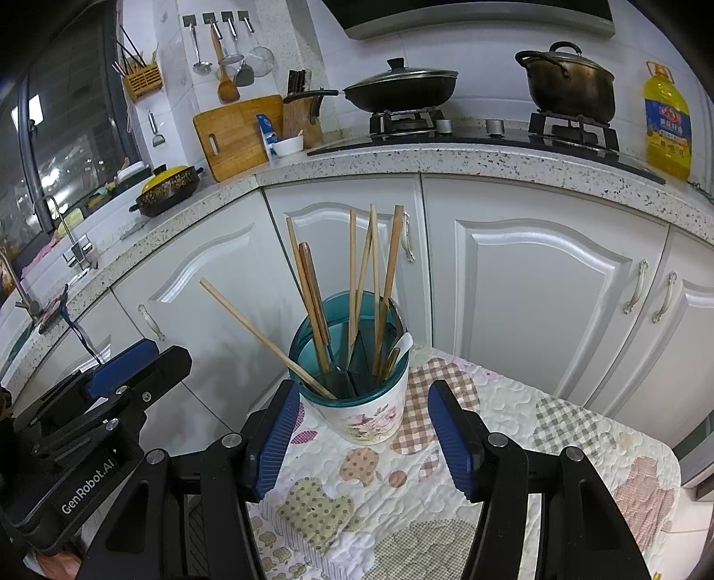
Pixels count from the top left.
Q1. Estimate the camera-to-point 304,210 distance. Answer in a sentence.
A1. The camera is separated from point 304,210 by 62.6 centimeters.

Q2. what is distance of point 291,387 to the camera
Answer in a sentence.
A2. From where the picture was taken, point 291,387 is about 11.4 centimeters away.

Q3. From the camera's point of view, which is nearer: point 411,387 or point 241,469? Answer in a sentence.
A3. In the depth comparison of point 411,387 and point 241,469, the closer one is point 241,469.

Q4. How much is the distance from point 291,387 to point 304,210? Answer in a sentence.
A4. The actual distance between point 291,387 and point 304,210 is close to 59.8 centimeters.

